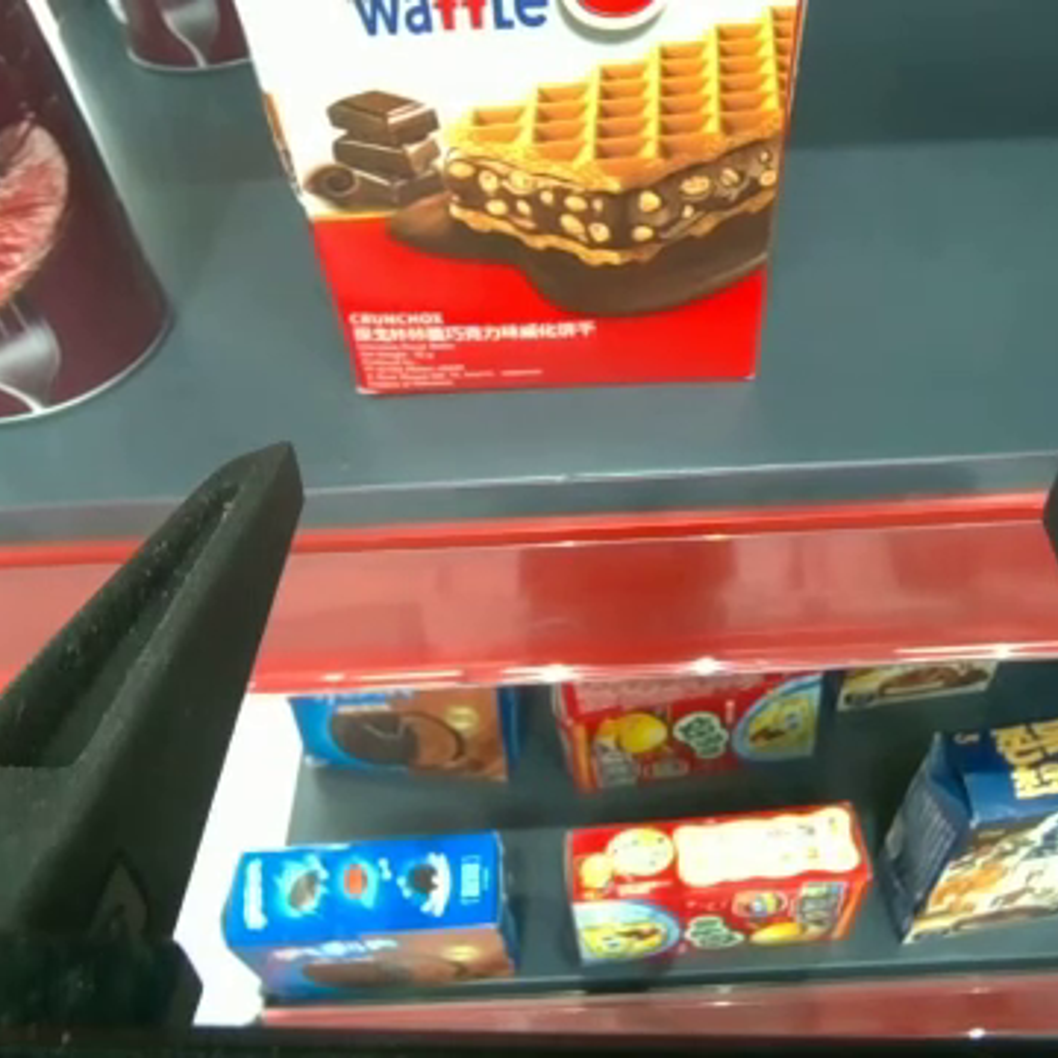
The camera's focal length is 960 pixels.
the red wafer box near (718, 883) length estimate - 6 inches
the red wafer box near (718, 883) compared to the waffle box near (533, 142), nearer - the waffle box
